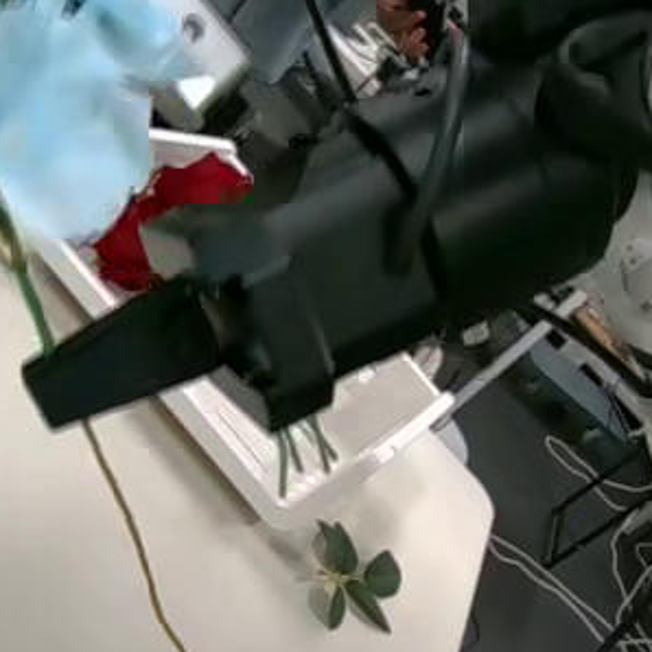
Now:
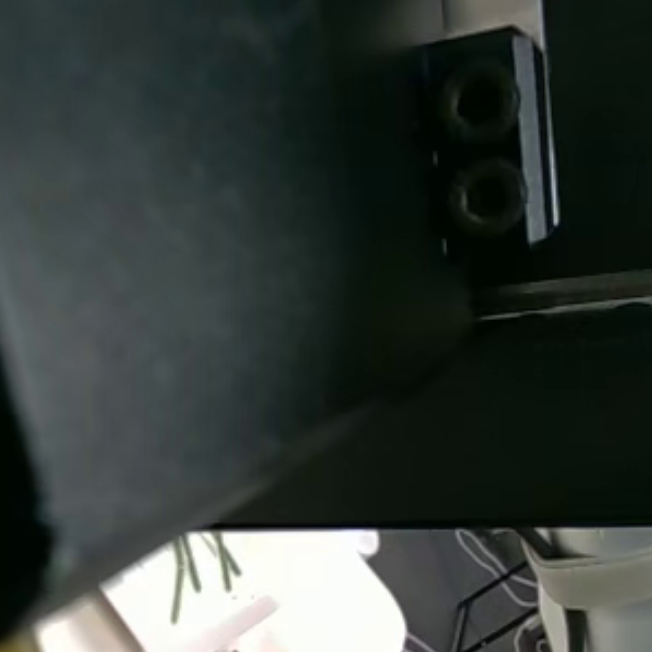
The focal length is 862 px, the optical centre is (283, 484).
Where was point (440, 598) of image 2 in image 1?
[533, 505]
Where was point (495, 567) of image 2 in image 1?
[587, 473]
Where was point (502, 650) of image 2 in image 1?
[598, 554]
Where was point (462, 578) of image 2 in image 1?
[554, 486]
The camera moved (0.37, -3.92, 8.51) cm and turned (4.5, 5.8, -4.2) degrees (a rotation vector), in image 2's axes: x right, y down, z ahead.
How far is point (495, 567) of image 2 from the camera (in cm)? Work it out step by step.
Match in image 1: (587, 473)
Lens distortion: small
Corrected for the turn = (587, 473) rotated by (-4.5, -5.8, 4.2) degrees = (490, 559)
Parallax in y = 559 − 567 = -8 px, too small to triangulate
Estimated depth ≈ 419.0 cm
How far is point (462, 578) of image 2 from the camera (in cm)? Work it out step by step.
Match in image 1: (554, 486)
Lens distortion: small
Corrected for the turn = (554, 486) rotated by (-4.5, -5.8, 4.2) degrees = (458, 569)
Parallax in y = 569 − 578 = -9 px, too small to triangulate
Estimated depth ≈ 380.9 cm
